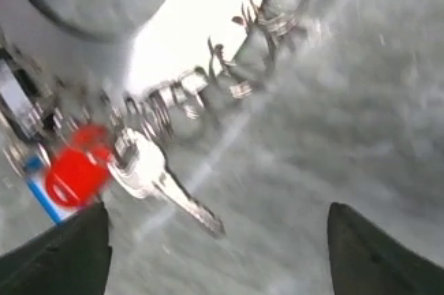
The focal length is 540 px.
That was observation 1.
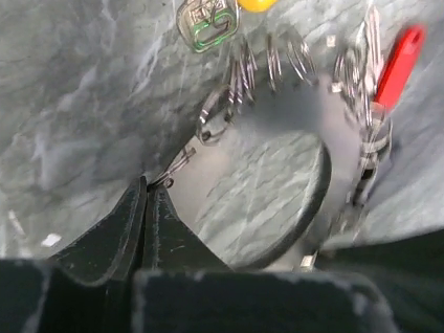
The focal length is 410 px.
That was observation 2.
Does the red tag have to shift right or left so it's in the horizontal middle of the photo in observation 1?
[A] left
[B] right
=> [B] right
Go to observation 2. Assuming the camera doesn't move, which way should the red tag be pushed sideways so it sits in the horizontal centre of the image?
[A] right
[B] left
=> [B] left
